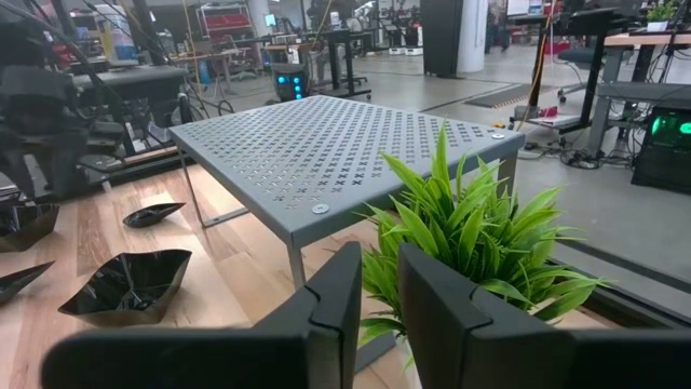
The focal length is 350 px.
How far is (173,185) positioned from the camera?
0.653m

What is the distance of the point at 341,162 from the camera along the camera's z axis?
0.921 ft

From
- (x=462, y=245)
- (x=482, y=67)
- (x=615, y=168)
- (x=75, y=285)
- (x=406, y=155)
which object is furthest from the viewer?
(x=482, y=67)

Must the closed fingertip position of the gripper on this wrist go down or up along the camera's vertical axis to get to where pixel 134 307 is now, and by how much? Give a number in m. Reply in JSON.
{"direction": "down", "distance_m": 0.094}

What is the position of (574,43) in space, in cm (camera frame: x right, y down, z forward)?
(236.8, -156.5, 359.4)

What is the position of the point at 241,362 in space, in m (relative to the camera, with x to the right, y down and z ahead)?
(-0.011, 0.017, 0.036)

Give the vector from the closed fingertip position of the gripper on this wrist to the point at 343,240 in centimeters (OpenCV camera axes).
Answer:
(-1.2, 3.4, 30.6)

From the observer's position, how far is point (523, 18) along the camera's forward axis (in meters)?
3.058

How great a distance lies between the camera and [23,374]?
0.284 meters

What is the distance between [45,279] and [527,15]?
3.642m

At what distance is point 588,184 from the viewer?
2.447m

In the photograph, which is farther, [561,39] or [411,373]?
[561,39]

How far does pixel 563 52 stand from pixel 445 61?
6.976 ft

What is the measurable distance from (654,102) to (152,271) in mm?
3060

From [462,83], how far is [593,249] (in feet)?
12.640

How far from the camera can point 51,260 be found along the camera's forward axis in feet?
1.480

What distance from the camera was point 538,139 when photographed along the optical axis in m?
3.277

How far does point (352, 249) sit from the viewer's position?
0.328 ft

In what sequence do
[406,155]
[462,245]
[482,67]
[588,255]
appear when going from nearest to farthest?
[462,245] < [406,155] < [588,255] < [482,67]

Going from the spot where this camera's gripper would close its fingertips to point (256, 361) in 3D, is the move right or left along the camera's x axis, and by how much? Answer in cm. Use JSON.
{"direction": "left", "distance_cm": 2.0}

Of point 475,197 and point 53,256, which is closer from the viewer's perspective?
point 475,197

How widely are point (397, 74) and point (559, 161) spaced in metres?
3.435

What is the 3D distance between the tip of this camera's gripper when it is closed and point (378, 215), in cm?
9.4

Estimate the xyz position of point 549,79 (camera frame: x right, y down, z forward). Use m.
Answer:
(2.477, -1.413, 4.245)

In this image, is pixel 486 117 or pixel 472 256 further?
pixel 486 117

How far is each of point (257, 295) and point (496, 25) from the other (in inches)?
242.73

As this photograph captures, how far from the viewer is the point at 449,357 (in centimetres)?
6.8
